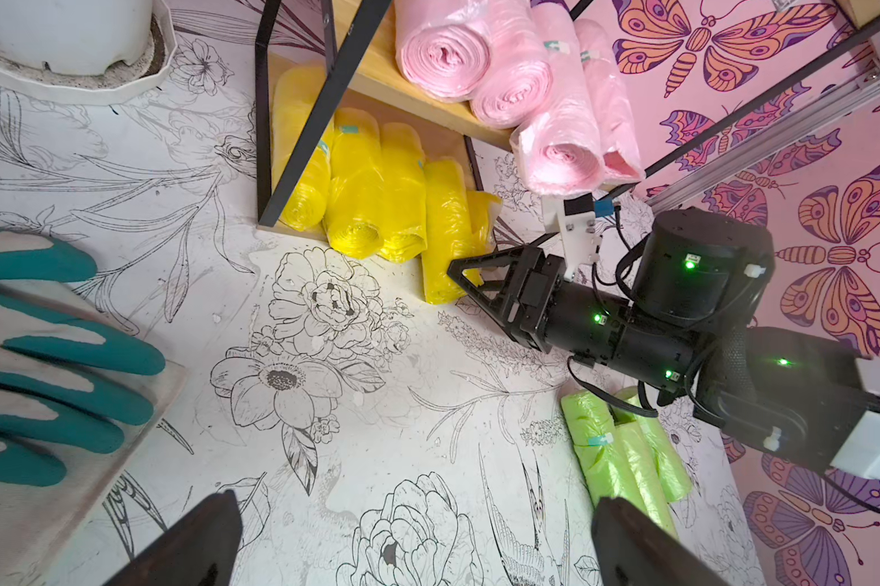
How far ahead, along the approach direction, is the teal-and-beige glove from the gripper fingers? 9.8 cm.
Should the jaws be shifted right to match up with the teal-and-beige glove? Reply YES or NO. NO
